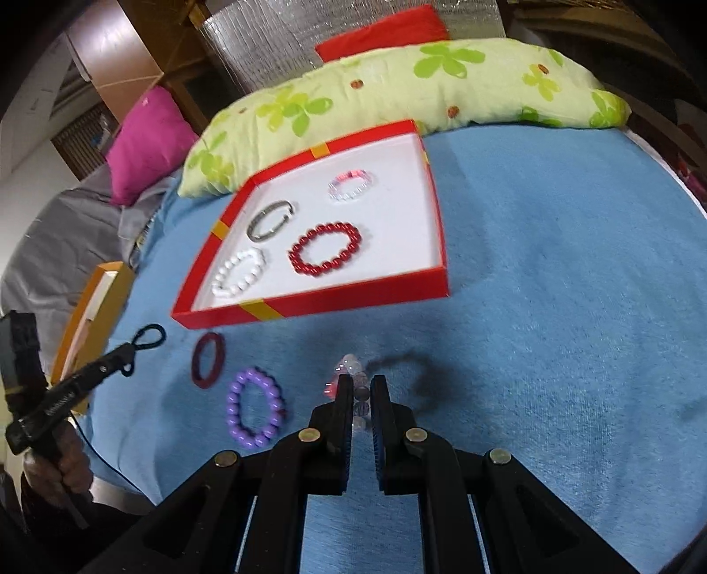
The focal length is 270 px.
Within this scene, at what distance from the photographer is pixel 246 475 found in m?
0.06

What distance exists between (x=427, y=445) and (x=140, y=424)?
0.33 m

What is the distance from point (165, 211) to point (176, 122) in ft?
1.12

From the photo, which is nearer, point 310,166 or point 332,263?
point 332,263

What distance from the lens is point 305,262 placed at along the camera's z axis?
23.2 centimetres

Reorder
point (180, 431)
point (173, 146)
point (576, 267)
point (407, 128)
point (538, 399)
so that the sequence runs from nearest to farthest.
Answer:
point (538, 399) < point (576, 267) < point (180, 431) < point (407, 128) < point (173, 146)

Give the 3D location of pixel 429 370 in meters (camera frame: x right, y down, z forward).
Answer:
(0.041, 0.033, 0.149)

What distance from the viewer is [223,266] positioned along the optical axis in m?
0.29

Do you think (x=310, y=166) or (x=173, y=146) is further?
(x=173, y=146)

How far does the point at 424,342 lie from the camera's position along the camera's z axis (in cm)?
15.9

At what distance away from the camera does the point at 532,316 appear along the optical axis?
0.460 feet

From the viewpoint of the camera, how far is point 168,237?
50.3 cm

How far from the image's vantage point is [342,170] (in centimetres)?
30.6

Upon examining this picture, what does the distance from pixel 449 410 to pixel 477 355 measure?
0.04 meters

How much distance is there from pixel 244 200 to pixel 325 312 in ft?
0.91

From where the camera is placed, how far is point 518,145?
0.24 meters

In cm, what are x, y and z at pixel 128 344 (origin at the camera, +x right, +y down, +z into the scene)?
(-21.7, 3.1, 18.6)

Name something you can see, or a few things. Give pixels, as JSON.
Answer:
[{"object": "orange box", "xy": [95, 309]}]
